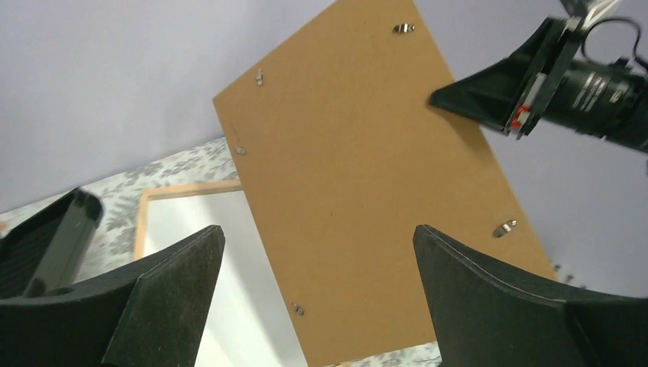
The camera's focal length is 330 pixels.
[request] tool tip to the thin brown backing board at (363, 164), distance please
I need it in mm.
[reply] I'd put it at 239 millimetres.
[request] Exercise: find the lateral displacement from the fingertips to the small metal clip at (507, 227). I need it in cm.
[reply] For the small metal clip at (507, 227): 17.4 centimetres to the right.
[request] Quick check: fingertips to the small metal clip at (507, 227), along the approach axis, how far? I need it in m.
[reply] Around 0.088 metres to go.
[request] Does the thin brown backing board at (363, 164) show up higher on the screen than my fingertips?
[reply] Yes.
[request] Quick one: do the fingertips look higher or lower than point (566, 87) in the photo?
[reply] In the photo, the fingertips appear lower than point (566, 87).
